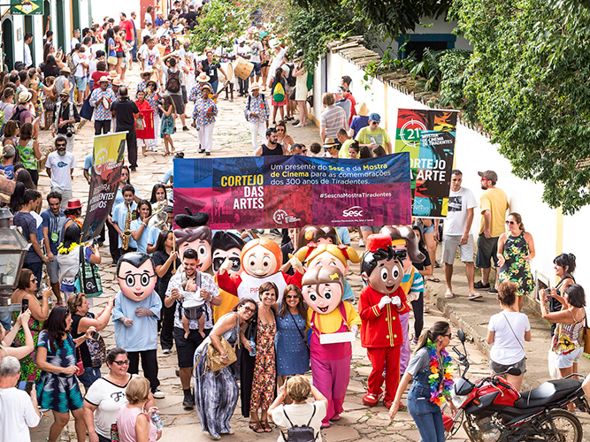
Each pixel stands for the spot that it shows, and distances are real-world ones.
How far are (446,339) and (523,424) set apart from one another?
42.5 inches

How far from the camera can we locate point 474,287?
78.4ft

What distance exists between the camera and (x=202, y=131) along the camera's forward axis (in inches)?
1470

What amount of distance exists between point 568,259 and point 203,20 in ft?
122

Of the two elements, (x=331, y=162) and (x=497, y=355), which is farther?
(x=331, y=162)

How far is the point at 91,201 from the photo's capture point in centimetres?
1998

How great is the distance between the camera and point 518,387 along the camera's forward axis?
16007 millimetres

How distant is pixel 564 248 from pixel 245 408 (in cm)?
611

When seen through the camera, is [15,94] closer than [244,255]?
No

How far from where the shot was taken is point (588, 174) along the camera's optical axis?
17.1 metres

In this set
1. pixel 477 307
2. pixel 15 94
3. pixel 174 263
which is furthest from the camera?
pixel 15 94

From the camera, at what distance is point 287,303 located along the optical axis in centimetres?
1558

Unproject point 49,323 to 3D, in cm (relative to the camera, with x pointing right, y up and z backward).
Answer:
(-212, -89, -1406)

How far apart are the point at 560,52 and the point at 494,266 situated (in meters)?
9.50

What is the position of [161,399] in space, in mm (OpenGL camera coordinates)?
(-1414, -1887, -17225)

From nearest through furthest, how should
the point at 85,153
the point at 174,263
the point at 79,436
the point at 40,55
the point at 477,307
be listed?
the point at 79,436 → the point at 174,263 → the point at 477,307 → the point at 85,153 → the point at 40,55

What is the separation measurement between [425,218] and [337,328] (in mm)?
7752

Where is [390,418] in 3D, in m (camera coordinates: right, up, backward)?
(0.87, -1.80, -14.82)

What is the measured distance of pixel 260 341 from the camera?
1542 cm

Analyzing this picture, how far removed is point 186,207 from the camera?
18.8 meters

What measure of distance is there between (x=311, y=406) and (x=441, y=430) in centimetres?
167

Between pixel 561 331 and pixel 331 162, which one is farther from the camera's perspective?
pixel 331 162

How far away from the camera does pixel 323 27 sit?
44.8 m
